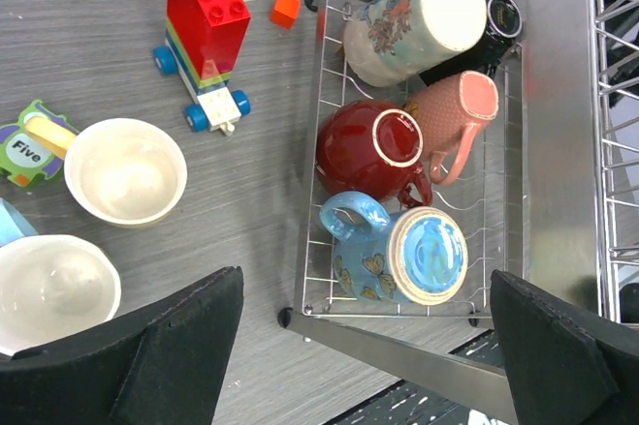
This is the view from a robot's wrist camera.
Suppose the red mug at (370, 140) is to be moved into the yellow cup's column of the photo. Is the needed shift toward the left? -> Yes
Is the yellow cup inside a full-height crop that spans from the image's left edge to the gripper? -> Yes
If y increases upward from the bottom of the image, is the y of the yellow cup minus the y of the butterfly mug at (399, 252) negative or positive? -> Positive
